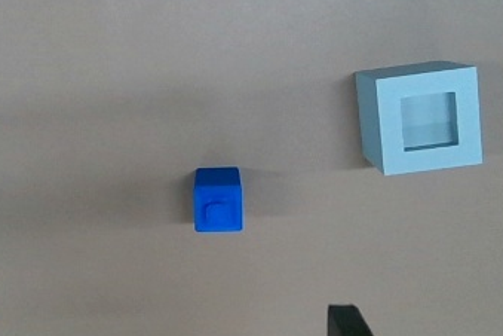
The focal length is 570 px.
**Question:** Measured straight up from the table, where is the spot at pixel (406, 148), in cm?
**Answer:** 7 centimeters

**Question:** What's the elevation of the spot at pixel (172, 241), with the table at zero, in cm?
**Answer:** 0 centimeters

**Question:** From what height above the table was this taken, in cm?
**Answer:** 60 centimeters

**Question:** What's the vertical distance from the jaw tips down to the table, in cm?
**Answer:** 45 centimeters

